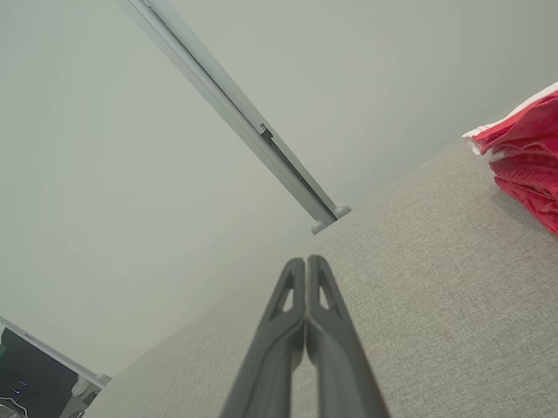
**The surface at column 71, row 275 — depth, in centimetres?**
I'd estimate 98.0 centimetres.

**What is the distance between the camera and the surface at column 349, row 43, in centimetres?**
I'd say 66.7 centimetres.

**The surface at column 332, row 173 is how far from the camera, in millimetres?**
It's about 793 millimetres away.

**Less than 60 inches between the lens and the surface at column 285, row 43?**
Yes.

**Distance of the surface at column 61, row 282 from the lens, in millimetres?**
Somewhere near 994 millimetres.

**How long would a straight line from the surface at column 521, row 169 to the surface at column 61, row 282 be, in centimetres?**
Roughly 113.7 centimetres.

